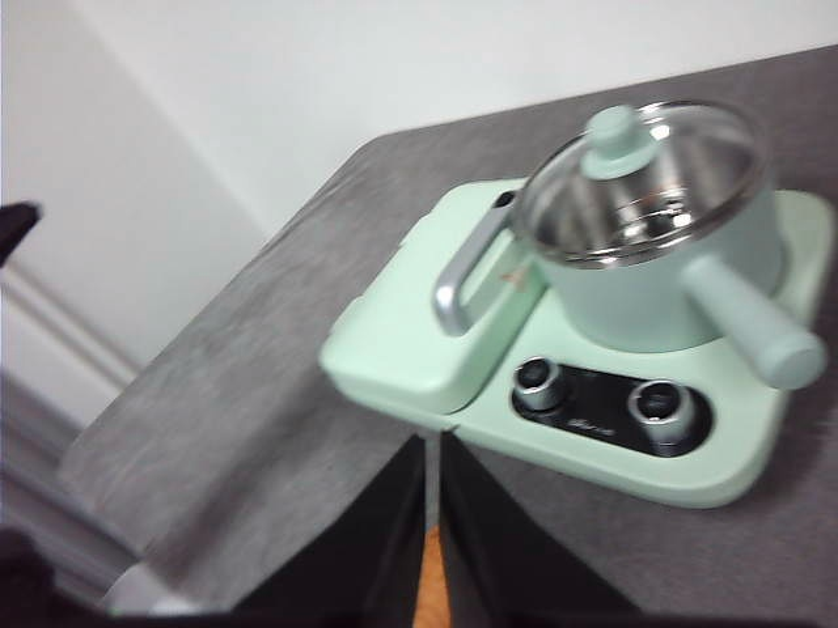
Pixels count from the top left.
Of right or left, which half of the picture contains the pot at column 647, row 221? right
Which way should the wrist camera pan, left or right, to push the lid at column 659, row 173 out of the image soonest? left
